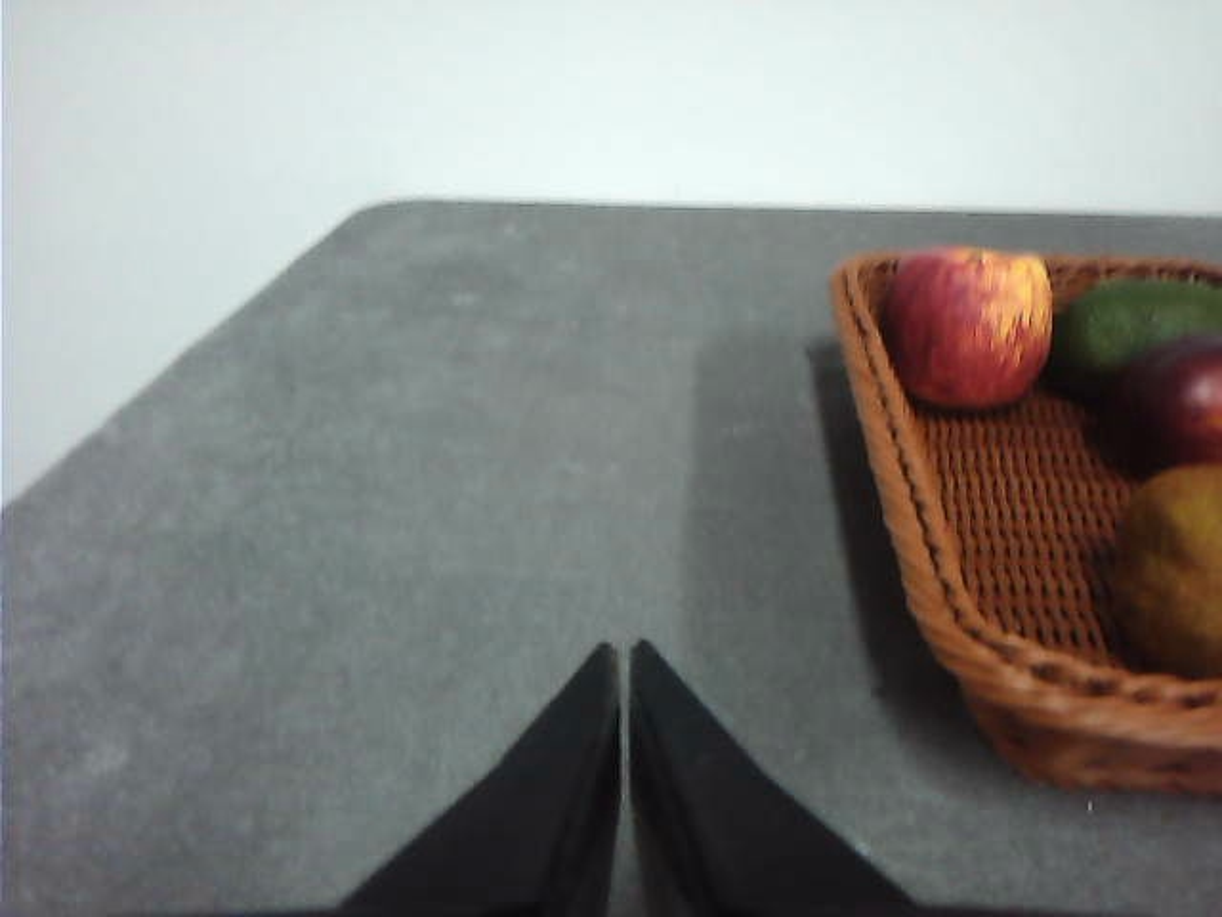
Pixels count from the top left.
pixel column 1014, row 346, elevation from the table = 5.2 cm.
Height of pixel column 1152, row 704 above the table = 5.8 cm.
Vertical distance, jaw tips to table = 11.5 cm.
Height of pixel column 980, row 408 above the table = 2.1 cm.
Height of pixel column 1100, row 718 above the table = 5.6 cm.
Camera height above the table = 20.7 cm.
